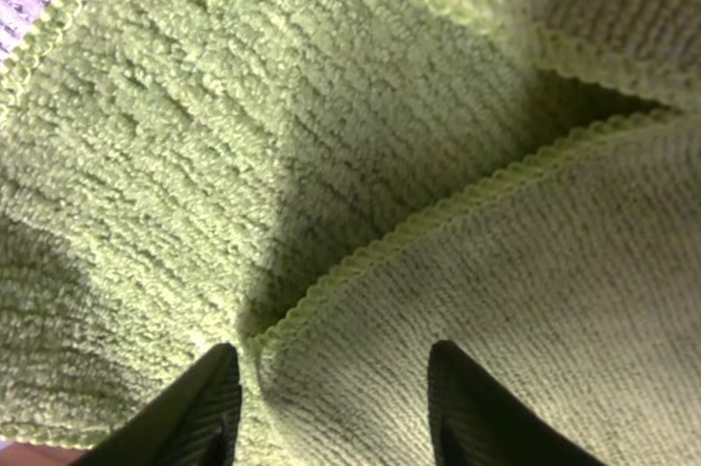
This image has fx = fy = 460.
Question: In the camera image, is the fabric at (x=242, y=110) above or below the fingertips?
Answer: above

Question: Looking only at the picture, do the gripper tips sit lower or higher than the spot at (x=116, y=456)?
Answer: higher

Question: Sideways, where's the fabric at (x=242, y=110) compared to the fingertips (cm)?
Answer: left by 1.4 centimeters

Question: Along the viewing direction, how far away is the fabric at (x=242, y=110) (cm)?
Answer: 7.6 centimeters

